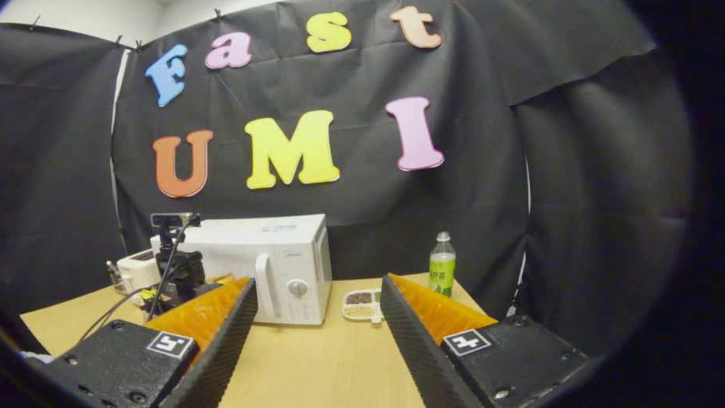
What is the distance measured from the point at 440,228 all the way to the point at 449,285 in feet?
1.202

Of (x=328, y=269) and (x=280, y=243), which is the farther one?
(x=328, y=269)

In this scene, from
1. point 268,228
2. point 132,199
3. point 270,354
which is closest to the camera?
point 270,354

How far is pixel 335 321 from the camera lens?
0.548m

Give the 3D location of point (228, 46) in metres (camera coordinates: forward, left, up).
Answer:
(0.787, 0.555, 0.789)

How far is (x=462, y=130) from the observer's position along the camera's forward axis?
0.855 m

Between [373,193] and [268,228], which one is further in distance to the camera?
[373,193]

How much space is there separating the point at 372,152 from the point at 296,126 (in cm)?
29.7

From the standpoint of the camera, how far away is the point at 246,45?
31.33 inches

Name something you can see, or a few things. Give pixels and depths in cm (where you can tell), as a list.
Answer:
- food tray (362,304): 61.6 cm
- wooden table (306,373)

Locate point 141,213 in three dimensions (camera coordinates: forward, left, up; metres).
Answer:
(0.776, 0.929, -0.079)

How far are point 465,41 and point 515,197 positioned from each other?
2.449 ft

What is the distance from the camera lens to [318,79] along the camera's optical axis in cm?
83.9

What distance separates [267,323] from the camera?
0.527 m

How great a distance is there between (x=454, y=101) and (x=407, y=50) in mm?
297

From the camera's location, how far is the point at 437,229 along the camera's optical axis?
2.942ft

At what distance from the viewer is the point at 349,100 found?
852mm

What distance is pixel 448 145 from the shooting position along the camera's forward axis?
0.865m
